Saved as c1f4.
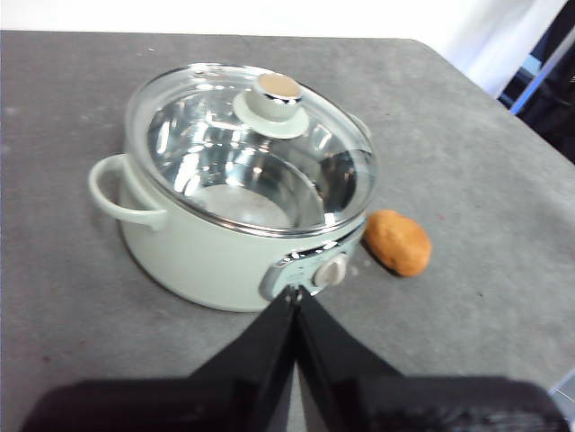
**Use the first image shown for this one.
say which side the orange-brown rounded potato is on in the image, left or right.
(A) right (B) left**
A

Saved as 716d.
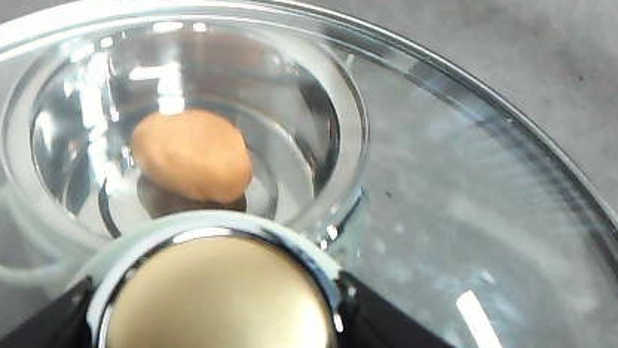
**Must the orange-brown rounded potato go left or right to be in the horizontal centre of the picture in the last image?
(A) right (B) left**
A

